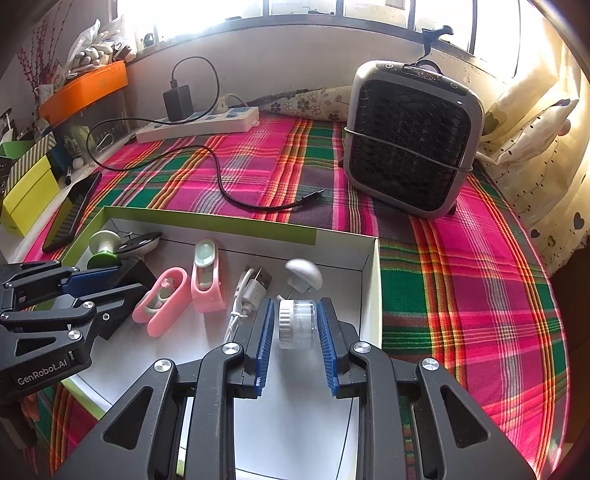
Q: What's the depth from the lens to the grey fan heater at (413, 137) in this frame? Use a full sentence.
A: The grey fan heater at (413, 137) is at a depth of 5.8 inches.
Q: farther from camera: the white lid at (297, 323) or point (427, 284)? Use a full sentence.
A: In terms of distance to the camera, between the white lid at (297, 323) and point (427, 284) the larger belongs to point (427, 284).
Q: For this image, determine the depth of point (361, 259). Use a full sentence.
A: Point (361, 259) is at a depth of 5.8 inches.
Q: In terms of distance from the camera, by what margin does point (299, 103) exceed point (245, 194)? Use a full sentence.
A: Subtracting the depth of point (245, 194) from that of point (299, 103) gives 5.3 inches.
